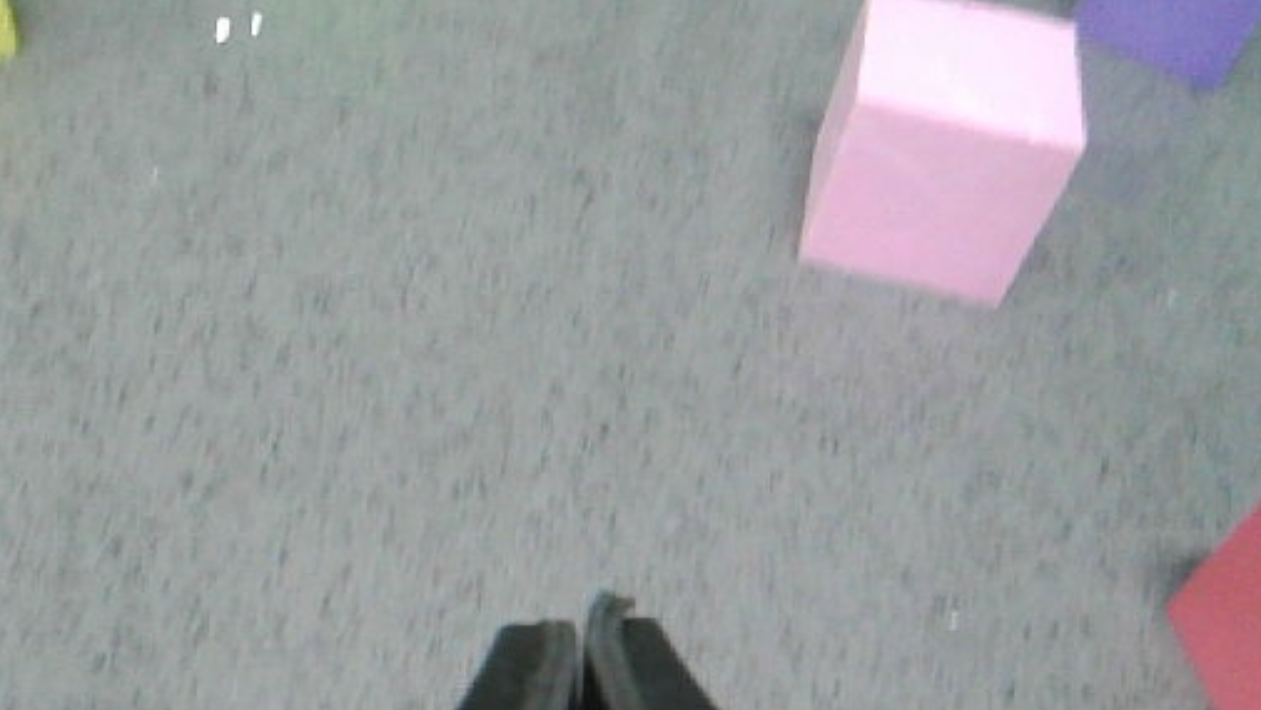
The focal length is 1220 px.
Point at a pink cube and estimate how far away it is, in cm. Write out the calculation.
Location: (950, 148)
Endpoints: (919, 285), (982, 3)
Span in pixels = √((982 − 919)² + (285 − 3)²) = 289 px
Actual span ≈ 8.4 cm
Distance = focal length × actual span ÷ span in pixels = 1220 × 8.4 ÷ 289 = 35.5 cm
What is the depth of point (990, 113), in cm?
33.2
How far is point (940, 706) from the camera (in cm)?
28.3
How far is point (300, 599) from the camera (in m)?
0.281
